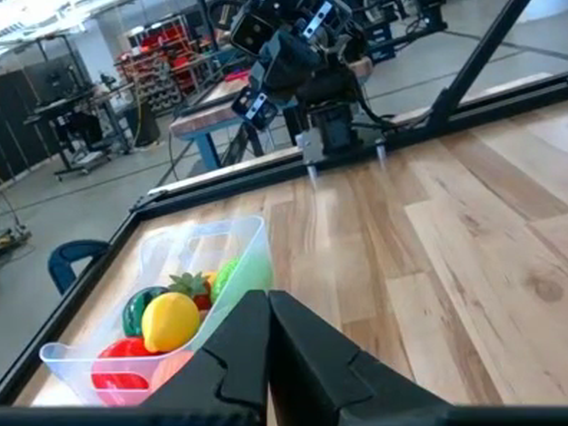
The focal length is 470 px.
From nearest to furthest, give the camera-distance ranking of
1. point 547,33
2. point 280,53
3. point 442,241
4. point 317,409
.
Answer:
point 317,409 < point 442,241 < point 280,53 < point 547,33

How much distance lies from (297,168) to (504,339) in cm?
46.4

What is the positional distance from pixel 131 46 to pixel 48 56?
821 millimetres

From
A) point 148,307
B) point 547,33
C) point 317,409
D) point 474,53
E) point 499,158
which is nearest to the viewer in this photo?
point 317,409

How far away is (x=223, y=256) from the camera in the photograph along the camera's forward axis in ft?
1.814

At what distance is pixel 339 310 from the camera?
40.2 centimetres

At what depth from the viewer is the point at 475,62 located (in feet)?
2.167

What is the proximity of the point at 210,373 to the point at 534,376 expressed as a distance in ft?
0.927

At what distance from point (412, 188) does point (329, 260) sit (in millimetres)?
164

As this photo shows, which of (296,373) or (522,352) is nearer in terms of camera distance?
(296,373)

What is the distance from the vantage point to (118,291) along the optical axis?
55.3 centimetres

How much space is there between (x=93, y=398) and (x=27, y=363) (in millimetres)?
171

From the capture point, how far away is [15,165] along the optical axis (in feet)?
13.668

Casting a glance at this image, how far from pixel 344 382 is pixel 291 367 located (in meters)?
0.016

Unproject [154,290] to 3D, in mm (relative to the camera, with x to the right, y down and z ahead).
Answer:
(-110, 65, 380)

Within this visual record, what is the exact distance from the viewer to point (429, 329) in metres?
0.349

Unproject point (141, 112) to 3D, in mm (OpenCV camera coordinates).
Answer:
(-1399, -980, 4452)

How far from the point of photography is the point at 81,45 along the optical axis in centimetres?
440.2

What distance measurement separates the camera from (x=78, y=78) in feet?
14.724

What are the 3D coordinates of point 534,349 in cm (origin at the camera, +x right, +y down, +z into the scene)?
(15.6, 8.6, 30.5)

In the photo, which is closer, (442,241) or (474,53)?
(442,241)

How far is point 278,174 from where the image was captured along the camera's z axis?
0.744m

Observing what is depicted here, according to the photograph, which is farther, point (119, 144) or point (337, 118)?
point (119, 144)
